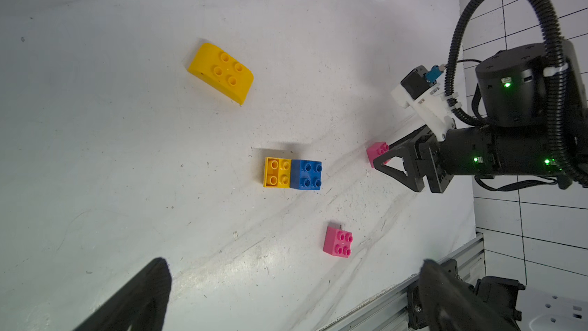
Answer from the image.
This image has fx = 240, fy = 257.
In a coordinate system for this image where y increases upward, would the blue brick @ column 307, row 170 get a lower y value than the yellow lego brick @ column 223, row 72?
=> yes
After a quarter turn clockwise of the image, which of the yellow lego brick @ column 223, row 72 or the blue brick @ column 307, row 170 lies closer to the left edge?
=> the blue brick
